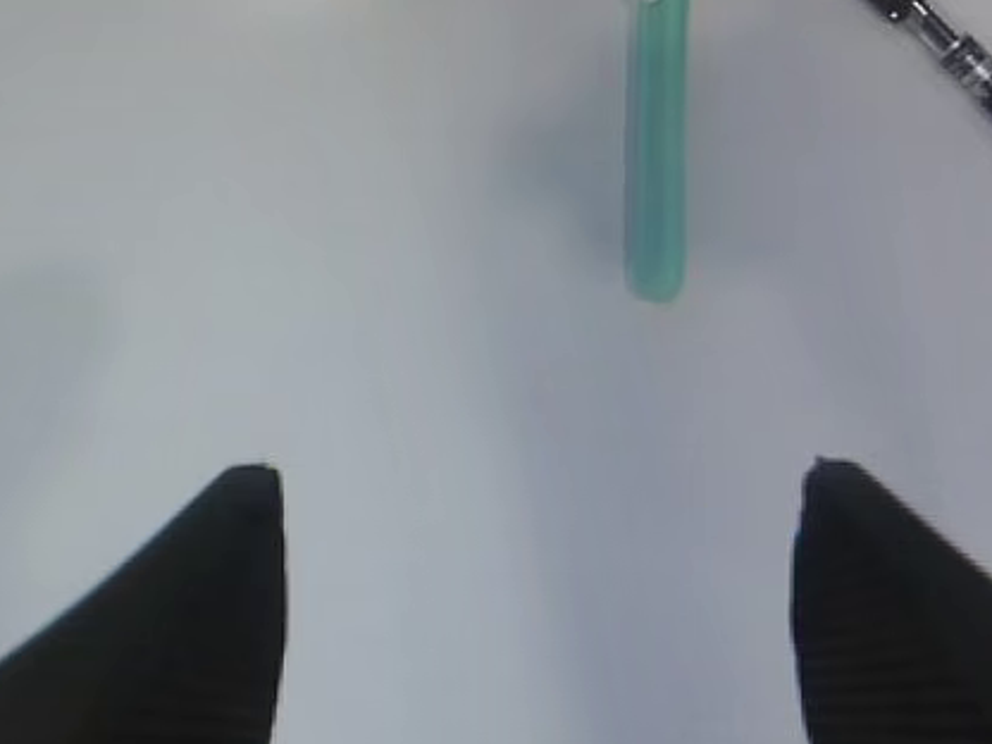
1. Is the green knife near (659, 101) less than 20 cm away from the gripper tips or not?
No
